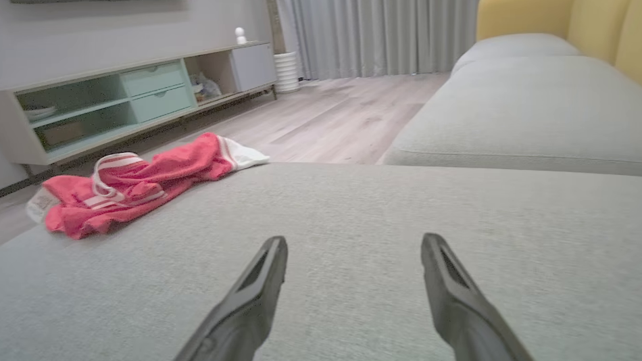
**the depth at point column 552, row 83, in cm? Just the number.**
81.1

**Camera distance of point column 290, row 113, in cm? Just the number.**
263.4

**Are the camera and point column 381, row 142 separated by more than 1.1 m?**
yes

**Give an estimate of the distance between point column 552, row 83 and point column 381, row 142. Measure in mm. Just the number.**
951

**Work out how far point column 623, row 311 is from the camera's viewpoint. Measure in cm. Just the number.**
17.8

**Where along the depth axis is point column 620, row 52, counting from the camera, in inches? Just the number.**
45.4

